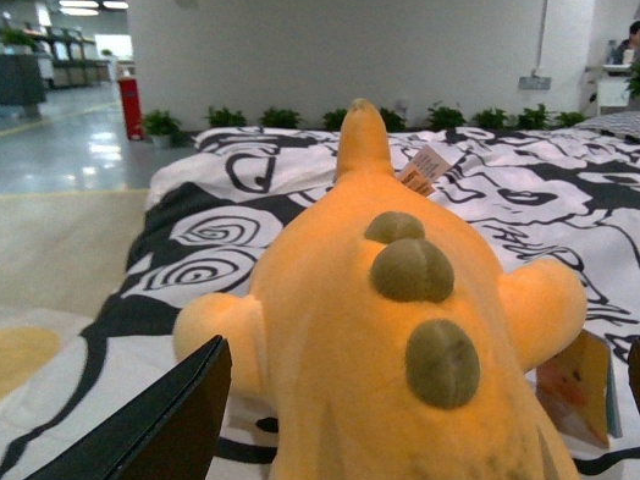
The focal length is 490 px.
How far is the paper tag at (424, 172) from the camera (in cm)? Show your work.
Actual span ≈ 2.0 cm
Edges: (410, 159), (434, 181)
Apparent span = √((434 − 410)² + (181 − 159)²) = 33 px
Depth = focal length × actual span / apparent span = 490 × 2.0 / 33 = 29.7 cm
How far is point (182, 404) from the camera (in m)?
0.081
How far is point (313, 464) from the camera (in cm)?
12.8
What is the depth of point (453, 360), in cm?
10.7
